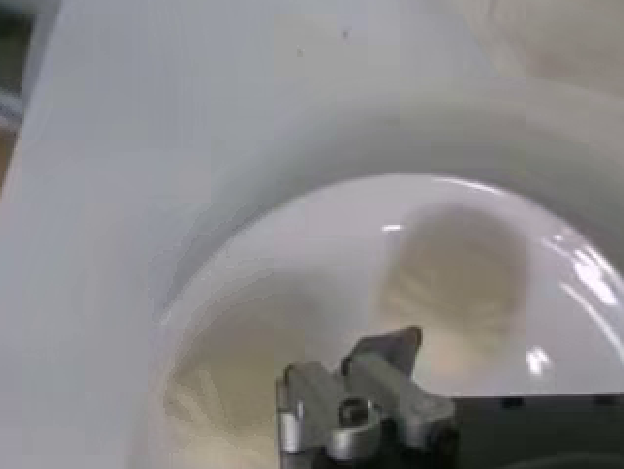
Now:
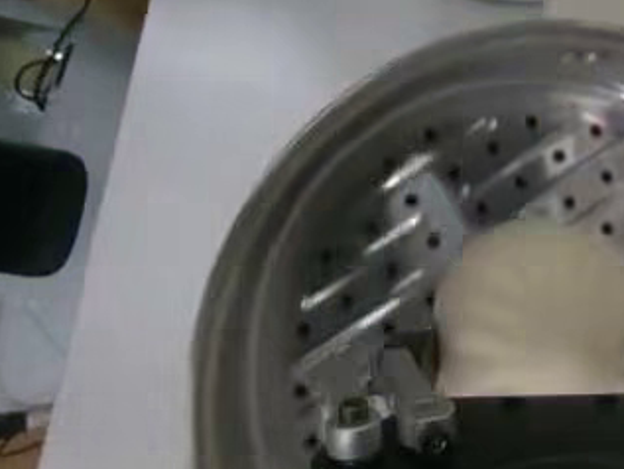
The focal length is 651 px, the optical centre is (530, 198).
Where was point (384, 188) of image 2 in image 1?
out of view
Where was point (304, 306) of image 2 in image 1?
out of view
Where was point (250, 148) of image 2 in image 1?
out of view
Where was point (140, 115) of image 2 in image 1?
out of view
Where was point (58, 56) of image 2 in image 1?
out of view
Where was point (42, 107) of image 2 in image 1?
out of view
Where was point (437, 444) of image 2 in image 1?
on the gripper
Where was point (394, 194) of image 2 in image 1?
out of view
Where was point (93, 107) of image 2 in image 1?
out of view
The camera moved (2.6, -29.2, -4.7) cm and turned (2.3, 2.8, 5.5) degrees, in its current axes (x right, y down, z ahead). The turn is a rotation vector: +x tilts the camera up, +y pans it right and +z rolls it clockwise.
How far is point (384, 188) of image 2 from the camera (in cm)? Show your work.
Match in image 1: out of view, so can't triangulate
Estimated depth ≈ 32.3 cm
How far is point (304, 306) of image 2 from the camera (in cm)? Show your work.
Match in image 1: out of view, so can't triangulate
Estimated depth ≈ 31.2 cm
